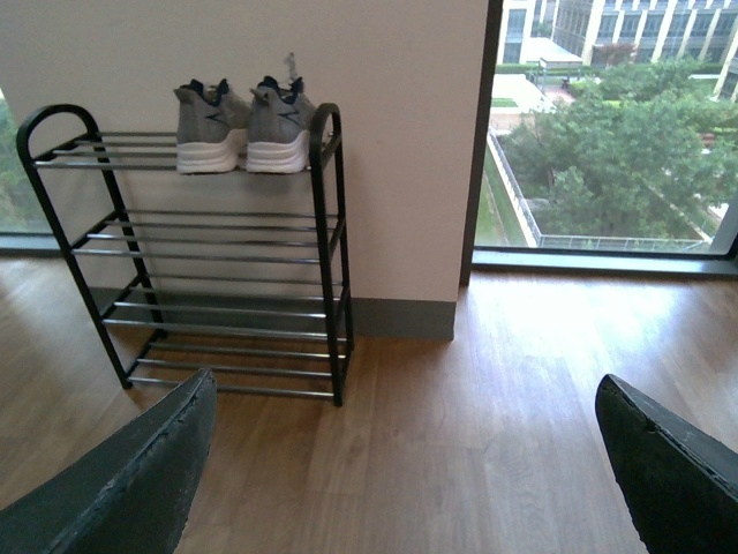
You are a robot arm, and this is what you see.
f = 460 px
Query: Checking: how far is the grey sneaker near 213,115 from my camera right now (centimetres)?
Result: The camera is 64.5cm from the grey sneaker near 213,115.
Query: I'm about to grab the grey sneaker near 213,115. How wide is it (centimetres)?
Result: Roughly 9.6cm.
